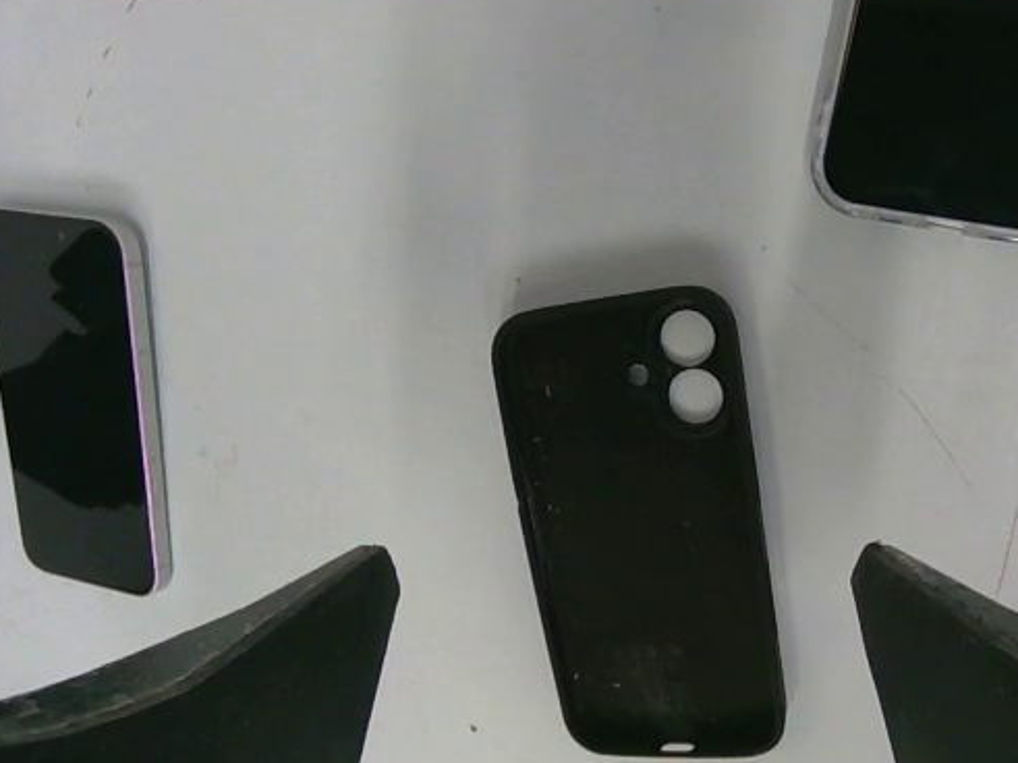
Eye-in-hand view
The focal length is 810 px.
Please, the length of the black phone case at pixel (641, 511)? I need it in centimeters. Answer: I'd say 15.3 cm.
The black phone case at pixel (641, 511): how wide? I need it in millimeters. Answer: My estimate is 78 mm.
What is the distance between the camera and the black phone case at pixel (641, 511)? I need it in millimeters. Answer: Somewhere near 258 mm.
